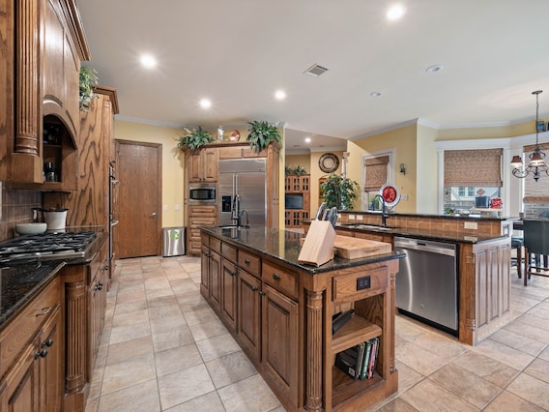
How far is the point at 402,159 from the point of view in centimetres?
563

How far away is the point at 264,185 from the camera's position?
5331 mm

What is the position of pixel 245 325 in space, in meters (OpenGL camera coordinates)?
(-0.22, -0.92, -2.02)

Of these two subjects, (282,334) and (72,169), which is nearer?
(282,334)

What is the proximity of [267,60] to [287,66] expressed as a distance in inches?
11.1

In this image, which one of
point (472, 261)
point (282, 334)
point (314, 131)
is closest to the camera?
point (282, 334)

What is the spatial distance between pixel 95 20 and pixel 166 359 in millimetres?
3120

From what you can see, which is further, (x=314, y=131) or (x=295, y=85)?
(x=314, y=131)

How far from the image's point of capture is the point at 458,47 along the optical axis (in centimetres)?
285

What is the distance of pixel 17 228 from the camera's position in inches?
89.6

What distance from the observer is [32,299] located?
41.1 inches

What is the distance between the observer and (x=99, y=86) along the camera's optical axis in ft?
10.7

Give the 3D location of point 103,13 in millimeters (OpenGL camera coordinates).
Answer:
(-1553, 1761, -2425)

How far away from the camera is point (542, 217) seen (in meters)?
4.99

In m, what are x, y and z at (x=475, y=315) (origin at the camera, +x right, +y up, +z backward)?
(1.73, -0.94, -2.20)

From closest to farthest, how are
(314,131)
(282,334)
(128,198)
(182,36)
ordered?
1. (282,334)
2. (182,36)
3. (128,198)
4. (314,131)

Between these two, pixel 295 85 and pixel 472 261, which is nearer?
pixel 472 261

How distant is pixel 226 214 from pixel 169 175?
4.98 ft

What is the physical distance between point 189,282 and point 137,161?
9.83ft

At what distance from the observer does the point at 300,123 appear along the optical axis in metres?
5.73

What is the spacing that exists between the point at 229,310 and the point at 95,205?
2.09m

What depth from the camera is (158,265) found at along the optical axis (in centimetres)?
490

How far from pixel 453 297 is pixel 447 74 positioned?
293cm
